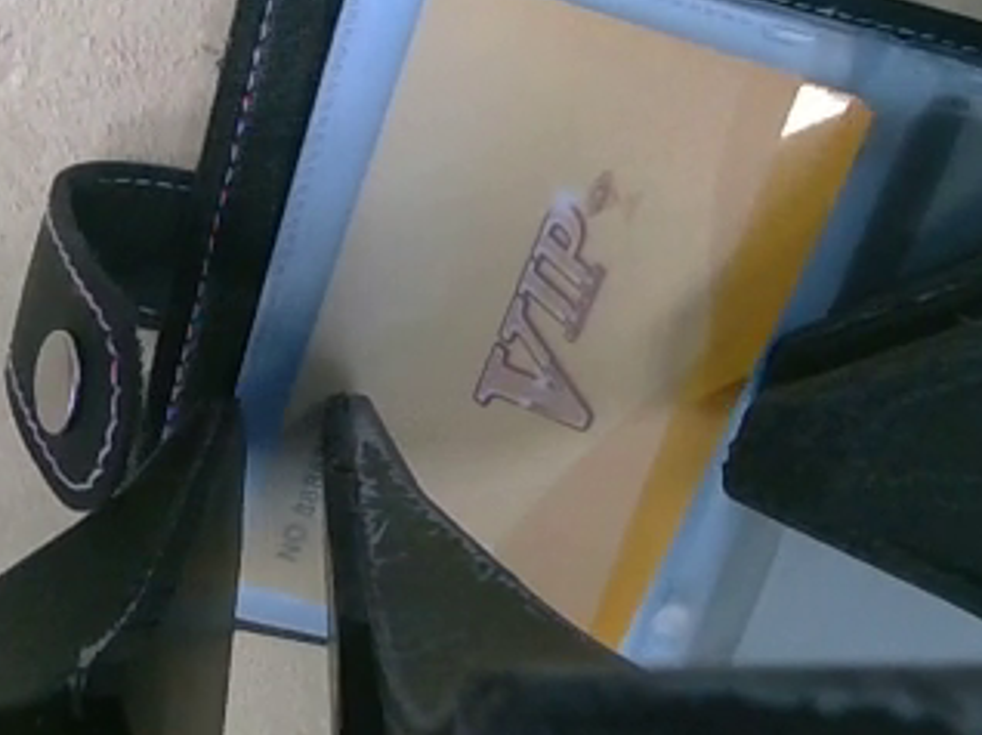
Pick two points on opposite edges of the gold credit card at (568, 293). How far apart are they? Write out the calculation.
Physical size ≈ 5.5 cm
Opposite edges: (360, 196), (745, 377)
Size in pixels = √((745 − 360)² + (377 − 196)²) = 425 px
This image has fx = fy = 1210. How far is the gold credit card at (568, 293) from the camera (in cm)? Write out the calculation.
Depth = focal length × physical size ÷ size in pixels = 1210 × 5.5 ÷ 425 = 15.7 cm
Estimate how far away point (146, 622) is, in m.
0.08
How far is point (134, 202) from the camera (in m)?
0.14
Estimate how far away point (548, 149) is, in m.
0.14
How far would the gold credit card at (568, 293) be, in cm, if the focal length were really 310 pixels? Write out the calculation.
Depth = focal length × physical size ÷ size in pixels = 310 × 5.5 ÷ 425 = 4.0 cm
